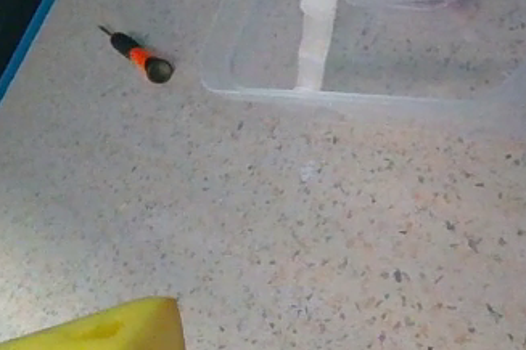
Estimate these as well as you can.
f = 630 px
The separation between the fingertips and the orange-black screwdriver near (155, 66) measures thirteen inches.
